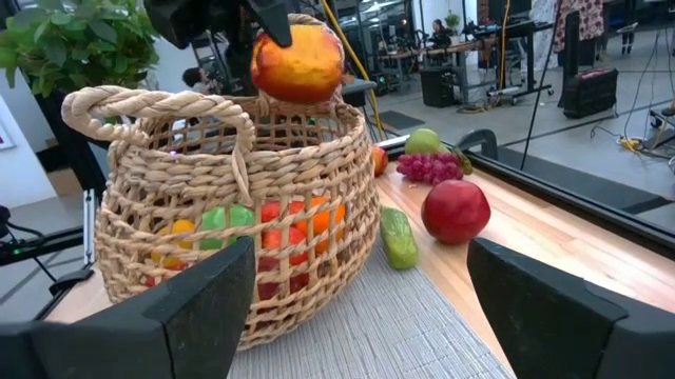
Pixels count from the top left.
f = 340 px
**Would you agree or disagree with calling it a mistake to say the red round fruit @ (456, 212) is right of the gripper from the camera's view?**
disagree

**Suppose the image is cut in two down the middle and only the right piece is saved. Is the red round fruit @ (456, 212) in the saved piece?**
yes

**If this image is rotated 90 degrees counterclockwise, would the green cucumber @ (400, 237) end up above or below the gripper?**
above

